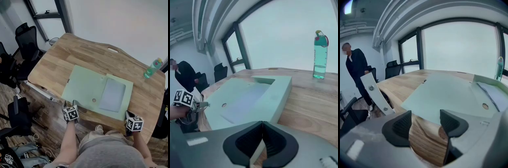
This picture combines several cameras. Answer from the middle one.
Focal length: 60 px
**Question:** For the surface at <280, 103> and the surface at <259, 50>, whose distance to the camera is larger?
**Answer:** the surface at <259, 50>

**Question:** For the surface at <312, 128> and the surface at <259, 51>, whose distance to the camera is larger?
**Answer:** the surface at <259, 51>

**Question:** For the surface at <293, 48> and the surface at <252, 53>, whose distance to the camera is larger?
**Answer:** the surface at <252, 53>

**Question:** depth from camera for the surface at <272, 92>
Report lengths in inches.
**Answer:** about 7.1 in

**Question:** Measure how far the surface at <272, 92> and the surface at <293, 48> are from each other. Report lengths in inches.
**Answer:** about 31.7 in

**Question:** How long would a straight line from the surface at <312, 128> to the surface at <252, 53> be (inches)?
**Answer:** about 54.0 in

